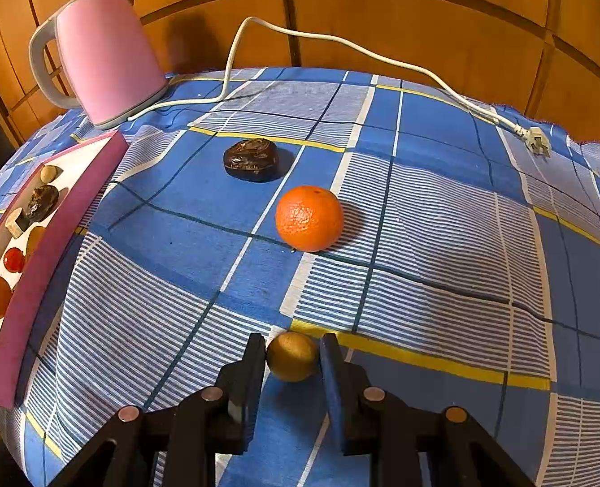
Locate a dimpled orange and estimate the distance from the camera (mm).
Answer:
(309, 218), 147 mm

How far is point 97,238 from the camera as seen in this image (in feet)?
0.502

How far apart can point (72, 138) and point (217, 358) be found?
0.470 metres

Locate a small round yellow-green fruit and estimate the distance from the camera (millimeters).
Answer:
(290, 359), 110 millimeters

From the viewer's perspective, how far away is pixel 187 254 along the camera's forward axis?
0.170 meters

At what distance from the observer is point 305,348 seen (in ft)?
0.371

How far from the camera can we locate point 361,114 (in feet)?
0.874

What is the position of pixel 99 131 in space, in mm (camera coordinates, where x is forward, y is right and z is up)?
(342, -328, 195)

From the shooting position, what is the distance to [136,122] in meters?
0.314

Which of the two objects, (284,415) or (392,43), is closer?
(284,415)

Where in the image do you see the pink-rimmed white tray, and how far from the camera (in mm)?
(86, 188), 204 mm

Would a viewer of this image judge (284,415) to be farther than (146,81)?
No

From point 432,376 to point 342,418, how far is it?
0.243 ft

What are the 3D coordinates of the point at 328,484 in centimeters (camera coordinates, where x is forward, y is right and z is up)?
(8.6, 1.4, -10.5)

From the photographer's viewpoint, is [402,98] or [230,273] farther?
[402,98]

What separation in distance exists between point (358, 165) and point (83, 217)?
254 millimetres

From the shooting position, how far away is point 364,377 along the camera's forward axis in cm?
8.5

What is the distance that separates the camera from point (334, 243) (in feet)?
0.520

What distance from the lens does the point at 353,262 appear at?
161 millimetres

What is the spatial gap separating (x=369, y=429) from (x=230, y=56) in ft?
1.147
